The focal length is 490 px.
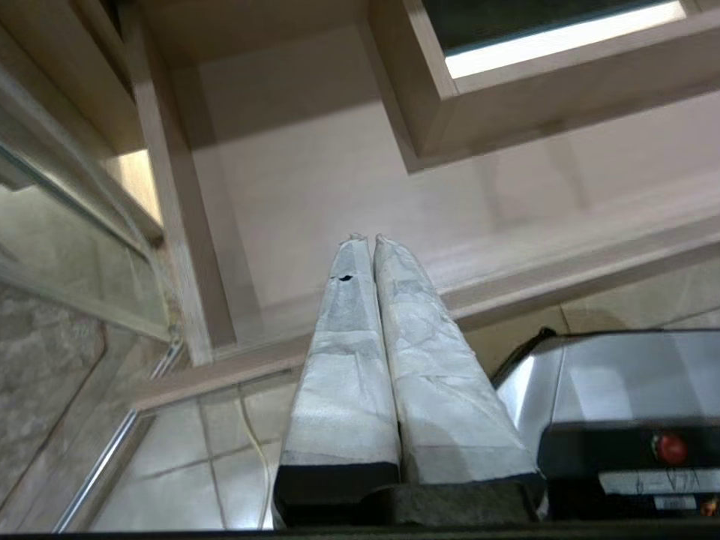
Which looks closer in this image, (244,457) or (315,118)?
(315,118)

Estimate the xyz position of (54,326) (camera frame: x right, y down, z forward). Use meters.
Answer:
(-0.485, 0.090, 0.726)

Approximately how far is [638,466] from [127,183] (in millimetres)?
676

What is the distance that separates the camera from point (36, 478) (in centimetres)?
66.1

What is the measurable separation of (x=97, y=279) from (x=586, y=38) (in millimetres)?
687

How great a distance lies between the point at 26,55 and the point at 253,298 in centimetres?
30.8

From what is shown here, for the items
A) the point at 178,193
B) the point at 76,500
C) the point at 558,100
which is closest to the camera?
the point at 178,193

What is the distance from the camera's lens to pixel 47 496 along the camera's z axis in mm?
654

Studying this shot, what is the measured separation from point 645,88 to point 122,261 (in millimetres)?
673

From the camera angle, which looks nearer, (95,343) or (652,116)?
(652,116)

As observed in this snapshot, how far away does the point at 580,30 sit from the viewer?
2.186 feet

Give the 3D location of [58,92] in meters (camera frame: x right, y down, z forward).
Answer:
(-0.304, -0.179, 0.466)

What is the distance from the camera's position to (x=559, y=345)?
0.53 meters

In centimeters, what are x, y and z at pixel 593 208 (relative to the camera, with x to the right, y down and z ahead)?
(26.2, -6.9, 56.3)

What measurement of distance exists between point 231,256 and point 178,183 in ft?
0.38

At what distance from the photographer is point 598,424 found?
0.51m

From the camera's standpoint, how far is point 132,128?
0.56 meters

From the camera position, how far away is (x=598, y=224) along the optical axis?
1.831 ft

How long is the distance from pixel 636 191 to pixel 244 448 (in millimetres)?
623

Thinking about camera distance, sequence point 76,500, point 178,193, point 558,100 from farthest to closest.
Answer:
point 76,500, point 558,100, point 178,193

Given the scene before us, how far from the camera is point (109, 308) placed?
0.52 metres

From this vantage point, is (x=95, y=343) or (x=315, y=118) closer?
(x=315, y=118)

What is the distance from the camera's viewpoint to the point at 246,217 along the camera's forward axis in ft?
1.75
